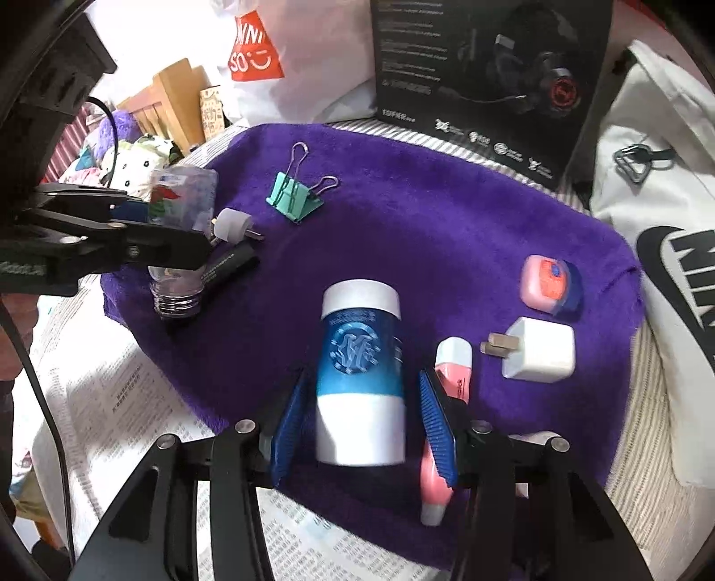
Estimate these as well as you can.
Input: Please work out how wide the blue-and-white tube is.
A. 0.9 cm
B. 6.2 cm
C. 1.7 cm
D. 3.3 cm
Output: D.
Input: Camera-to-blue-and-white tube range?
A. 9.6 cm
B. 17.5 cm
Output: A.
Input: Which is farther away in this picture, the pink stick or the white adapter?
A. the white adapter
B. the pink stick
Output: A.
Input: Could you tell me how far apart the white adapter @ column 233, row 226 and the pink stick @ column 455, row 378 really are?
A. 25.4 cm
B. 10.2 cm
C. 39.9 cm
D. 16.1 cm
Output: D.
